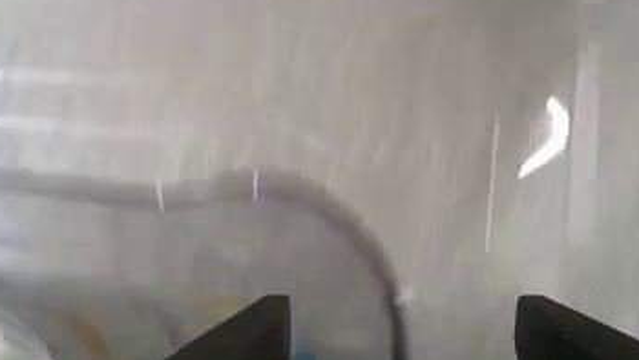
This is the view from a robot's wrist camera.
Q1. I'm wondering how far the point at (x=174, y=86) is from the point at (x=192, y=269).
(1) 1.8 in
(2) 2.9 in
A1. 2

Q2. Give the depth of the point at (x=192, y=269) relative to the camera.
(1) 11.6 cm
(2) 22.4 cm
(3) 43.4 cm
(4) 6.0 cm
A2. 2

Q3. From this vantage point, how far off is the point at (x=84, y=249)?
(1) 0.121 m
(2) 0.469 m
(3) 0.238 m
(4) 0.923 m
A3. 3

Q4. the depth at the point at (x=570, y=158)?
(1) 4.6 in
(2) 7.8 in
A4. 2

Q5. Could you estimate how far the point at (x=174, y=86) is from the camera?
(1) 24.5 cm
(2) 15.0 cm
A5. 1

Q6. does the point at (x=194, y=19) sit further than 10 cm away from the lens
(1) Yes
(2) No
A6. 1

